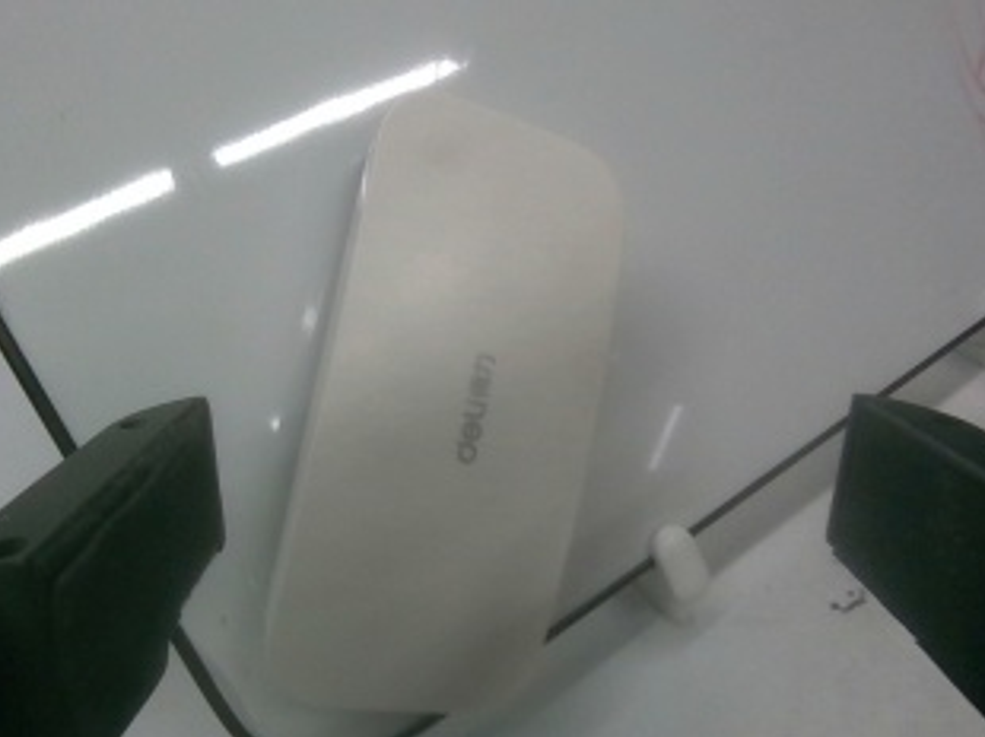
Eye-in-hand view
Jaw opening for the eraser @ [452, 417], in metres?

About 0.060 metres

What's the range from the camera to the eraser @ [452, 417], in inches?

About 5.6 inches

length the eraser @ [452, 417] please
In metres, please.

About 0.132 metres

